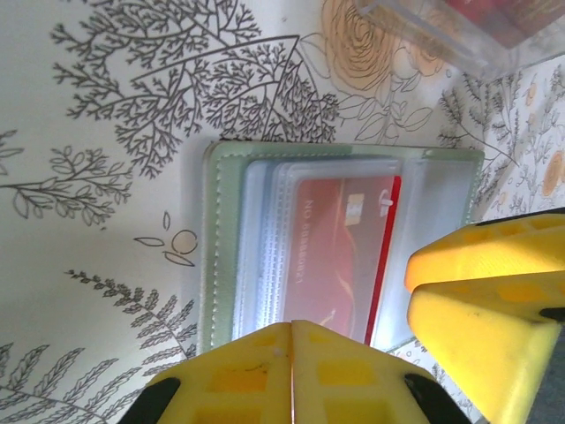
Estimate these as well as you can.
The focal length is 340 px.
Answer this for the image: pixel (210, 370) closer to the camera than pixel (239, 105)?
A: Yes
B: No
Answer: A
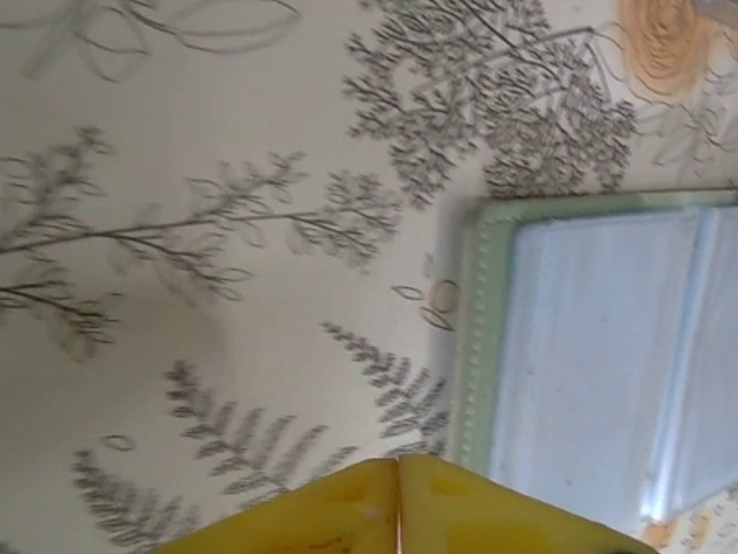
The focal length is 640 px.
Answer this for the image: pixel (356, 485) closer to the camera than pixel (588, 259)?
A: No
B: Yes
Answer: B
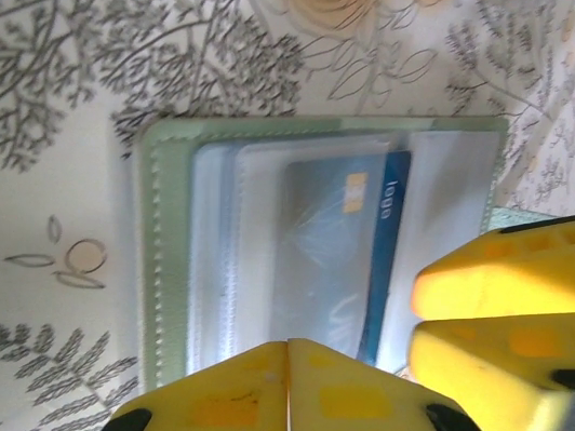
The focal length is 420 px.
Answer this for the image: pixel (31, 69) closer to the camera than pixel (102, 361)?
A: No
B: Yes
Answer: B
